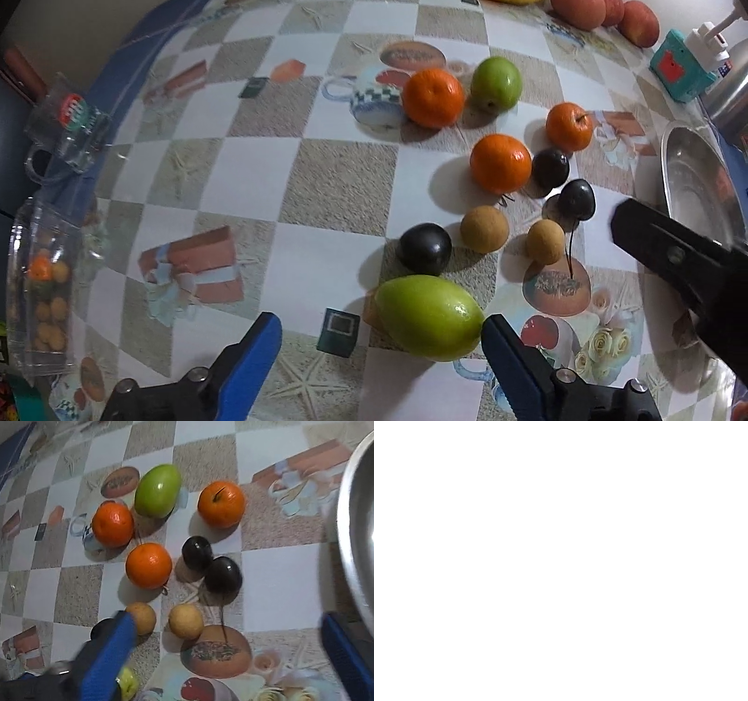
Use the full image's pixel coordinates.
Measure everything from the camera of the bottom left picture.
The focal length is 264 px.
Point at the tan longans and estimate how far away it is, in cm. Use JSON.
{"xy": [186, 621], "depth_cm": 17.2}
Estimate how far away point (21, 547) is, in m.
0.288
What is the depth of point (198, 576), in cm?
20.5
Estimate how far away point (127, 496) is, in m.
0.260
